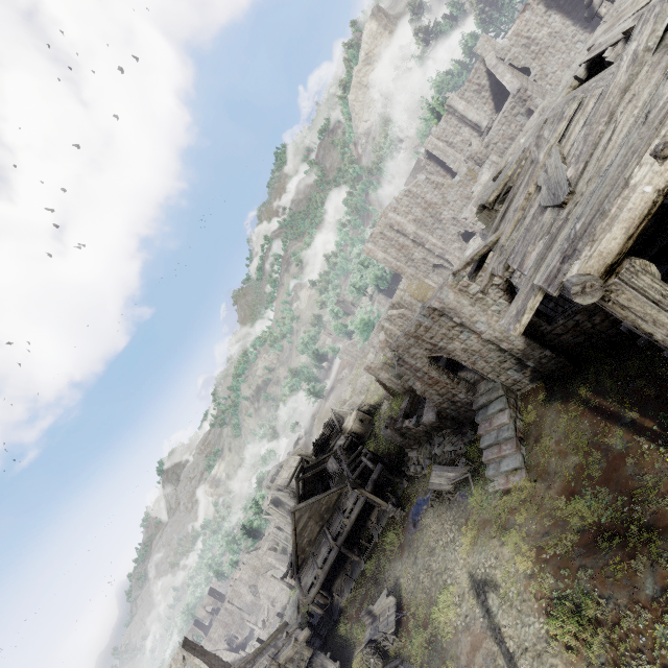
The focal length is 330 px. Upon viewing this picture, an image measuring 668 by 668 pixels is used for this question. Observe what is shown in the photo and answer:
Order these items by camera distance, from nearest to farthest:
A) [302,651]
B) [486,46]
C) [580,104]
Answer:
[580,104] → [302,651] → [486,46]

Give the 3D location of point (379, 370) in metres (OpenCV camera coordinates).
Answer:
(4.08, 3.24, 30.05)

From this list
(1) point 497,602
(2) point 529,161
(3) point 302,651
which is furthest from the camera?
(3) point 302,651

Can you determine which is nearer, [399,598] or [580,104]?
[580,104]

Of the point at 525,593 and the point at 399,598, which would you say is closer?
the point at 525,593

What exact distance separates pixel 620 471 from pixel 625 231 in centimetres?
1332

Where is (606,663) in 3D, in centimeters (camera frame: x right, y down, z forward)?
(760, 917, 930)

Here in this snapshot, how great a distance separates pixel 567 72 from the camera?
786 centimetres

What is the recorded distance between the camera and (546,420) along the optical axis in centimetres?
1647

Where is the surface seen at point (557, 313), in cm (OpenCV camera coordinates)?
(1019, -93, 1520)

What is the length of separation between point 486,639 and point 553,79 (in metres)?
38.5

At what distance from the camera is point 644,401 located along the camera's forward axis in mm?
12625

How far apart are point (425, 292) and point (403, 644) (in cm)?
3066

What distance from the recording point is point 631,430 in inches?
488

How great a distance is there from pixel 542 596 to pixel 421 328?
39.8 ft

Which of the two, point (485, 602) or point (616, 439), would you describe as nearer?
point (616, 439)

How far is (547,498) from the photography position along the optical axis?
14516 millimetres

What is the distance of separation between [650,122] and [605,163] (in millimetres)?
523

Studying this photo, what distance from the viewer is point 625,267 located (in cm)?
346

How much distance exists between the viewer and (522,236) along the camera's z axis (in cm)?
537

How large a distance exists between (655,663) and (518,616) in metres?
4.69

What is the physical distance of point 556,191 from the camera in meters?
4.52

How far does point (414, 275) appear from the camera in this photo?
3991 cm
